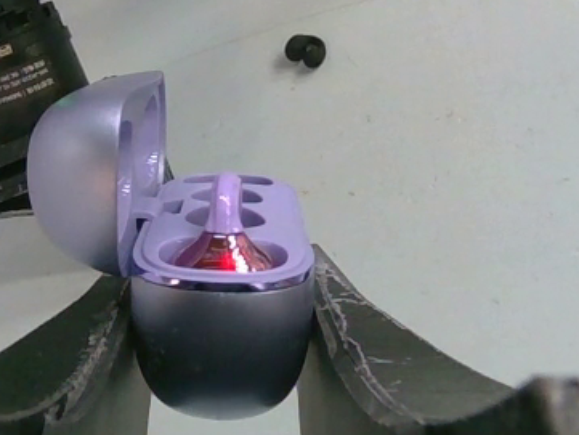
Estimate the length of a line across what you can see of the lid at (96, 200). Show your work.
True size ≈ 2.8 cm
Edges: (96, 84), (96, 267)
Size in the image = 267 - 84 = 183 px
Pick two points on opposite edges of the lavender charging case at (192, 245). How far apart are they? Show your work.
True size ≈ 5.6 cm
Edges: (85, 86), (290, 390)
Size in the image = √((290 - 85)² + (390 - 86)²) = 367 px
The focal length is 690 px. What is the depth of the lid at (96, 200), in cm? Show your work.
Depth = focal length · true size / size in the image = 690 · 2.8 / 183 = 10.6 cm
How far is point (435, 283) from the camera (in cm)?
34.6
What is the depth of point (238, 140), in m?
0.44
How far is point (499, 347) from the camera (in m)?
0.32
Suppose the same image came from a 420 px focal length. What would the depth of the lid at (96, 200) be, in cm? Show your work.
Depth = focal length · true size / size in the image = 420 · 2.8 / 183 = 6.4 cm
